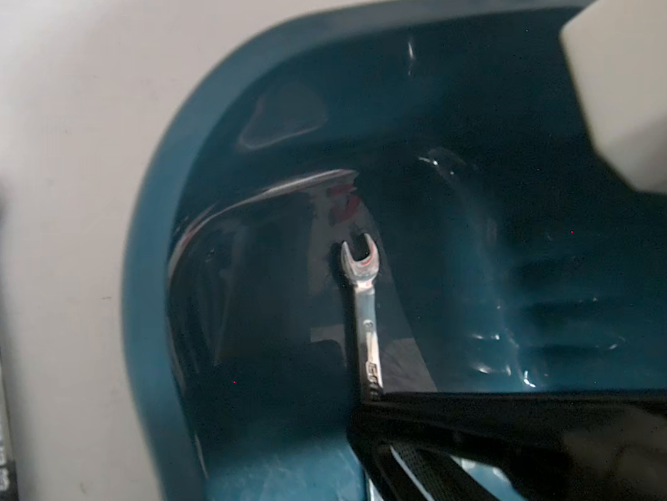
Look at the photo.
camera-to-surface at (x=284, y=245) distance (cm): 14
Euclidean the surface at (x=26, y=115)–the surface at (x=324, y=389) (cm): 11
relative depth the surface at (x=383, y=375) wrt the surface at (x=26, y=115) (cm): 5
